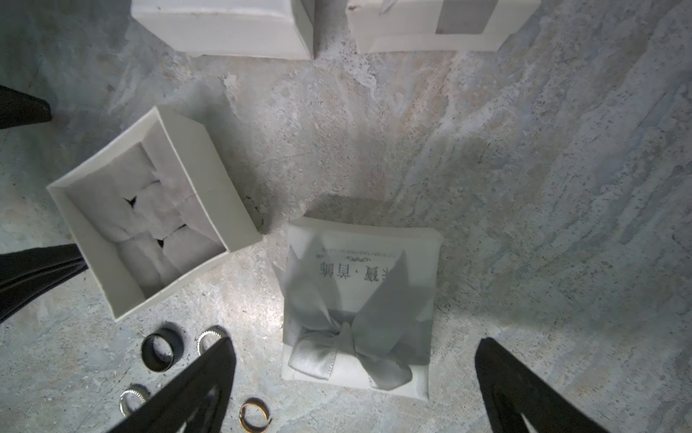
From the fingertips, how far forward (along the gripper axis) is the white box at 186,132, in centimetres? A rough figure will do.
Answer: About 7 centimetres, forward only.
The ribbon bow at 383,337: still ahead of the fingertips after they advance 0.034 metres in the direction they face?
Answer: No
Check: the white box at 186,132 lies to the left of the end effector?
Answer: Yes
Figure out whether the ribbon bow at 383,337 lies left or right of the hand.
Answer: Easy: right.
